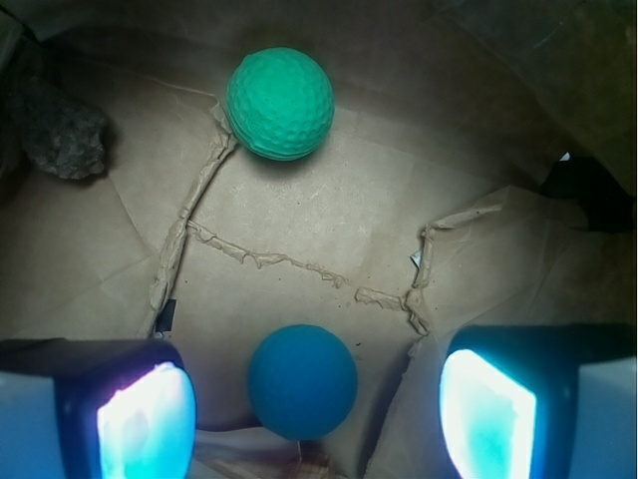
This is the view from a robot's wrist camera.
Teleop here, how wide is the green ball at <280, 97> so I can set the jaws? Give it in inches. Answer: about 1.5 inches
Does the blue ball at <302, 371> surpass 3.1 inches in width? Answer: no
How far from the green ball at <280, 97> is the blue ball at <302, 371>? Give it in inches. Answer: about 3.7 inches
